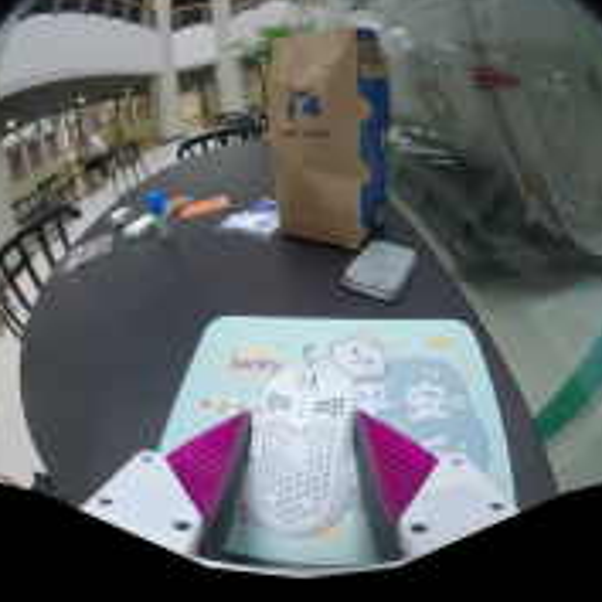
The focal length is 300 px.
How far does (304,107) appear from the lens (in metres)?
0.288

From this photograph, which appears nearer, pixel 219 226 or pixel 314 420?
pixel 314 420

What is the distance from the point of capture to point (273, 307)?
31.2 centimetres

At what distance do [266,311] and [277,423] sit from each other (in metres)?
0.148

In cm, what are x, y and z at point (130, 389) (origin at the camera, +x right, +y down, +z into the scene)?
(-16.0, 8.2, 23.7)

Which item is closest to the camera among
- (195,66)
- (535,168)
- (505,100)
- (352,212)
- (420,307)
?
(420,307)

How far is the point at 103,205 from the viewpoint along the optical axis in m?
3.634

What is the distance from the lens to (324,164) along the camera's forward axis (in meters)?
0.327

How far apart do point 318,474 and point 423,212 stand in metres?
2.256

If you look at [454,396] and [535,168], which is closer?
[454,396]

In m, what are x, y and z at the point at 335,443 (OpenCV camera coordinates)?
(0.021, 0.087, 0.167)

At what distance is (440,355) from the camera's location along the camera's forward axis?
241 mm

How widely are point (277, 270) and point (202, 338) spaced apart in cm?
13.0

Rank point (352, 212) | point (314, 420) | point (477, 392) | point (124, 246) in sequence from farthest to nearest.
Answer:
point (124, 246), point (352, 212), point (477, 392), point (314, 420)

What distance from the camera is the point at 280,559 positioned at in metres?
0.127

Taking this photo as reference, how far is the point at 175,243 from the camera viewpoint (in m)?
0.454

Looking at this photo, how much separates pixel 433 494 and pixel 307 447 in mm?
100

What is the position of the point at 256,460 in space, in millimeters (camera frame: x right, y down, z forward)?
(-28, 99, 165)

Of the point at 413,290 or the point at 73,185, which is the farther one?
the point at 73,185

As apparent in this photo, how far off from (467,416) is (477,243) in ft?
4.944

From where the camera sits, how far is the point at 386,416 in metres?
0.204

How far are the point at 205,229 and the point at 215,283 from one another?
17.5 cm

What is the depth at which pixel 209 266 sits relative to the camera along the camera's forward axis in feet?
1.271
